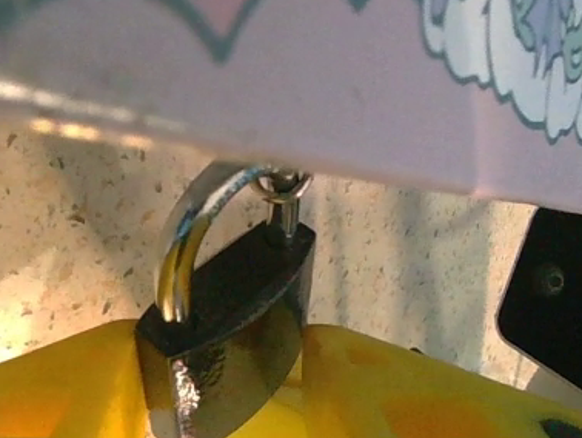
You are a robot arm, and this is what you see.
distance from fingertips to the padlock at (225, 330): 12 mm
